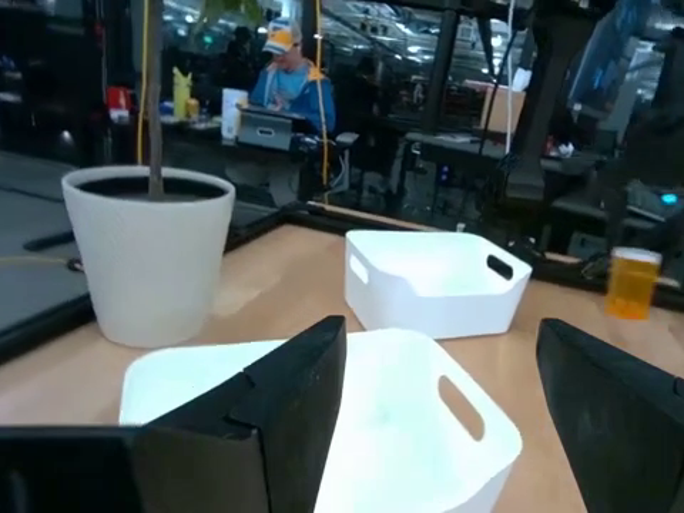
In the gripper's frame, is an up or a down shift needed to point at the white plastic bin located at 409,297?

down

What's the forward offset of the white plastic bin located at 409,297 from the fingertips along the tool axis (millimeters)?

about 322 mm

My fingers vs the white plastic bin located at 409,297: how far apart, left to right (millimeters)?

left 5 mm

